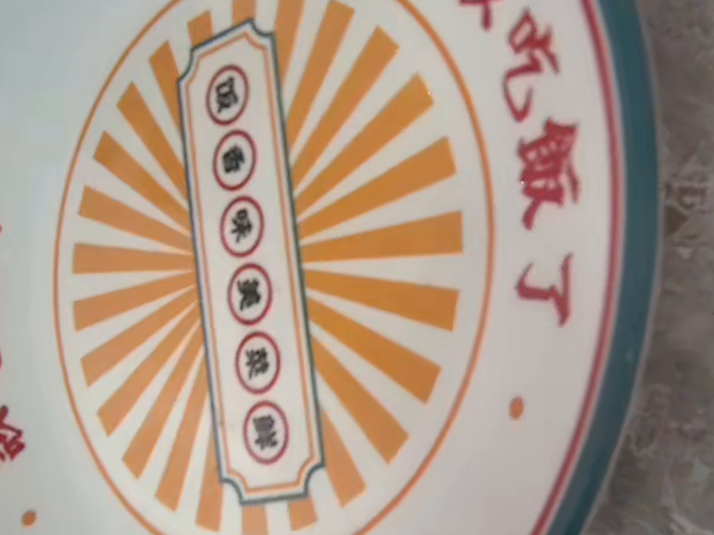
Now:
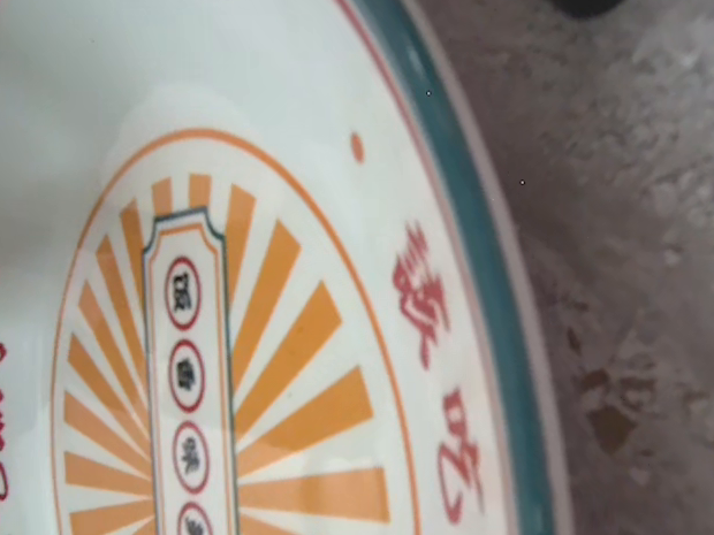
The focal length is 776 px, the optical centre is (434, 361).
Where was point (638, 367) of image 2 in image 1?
[695, 180]
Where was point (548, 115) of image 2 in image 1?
[652, 6]
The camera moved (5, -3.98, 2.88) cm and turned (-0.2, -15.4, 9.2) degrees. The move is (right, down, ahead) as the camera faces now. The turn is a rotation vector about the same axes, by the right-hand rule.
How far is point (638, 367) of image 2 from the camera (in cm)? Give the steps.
Same point in image 1: (695, 180)
Lens distortion: small, but non-square pixels can throw off triangulation
Estimated depth ≈ 8.8 cm
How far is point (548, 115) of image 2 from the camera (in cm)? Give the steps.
Same point in image 1: (652, 6)
Lens distortion: small, but non-square pixels can throw off triangulation
Estimated depth ≈ 9.5 cm
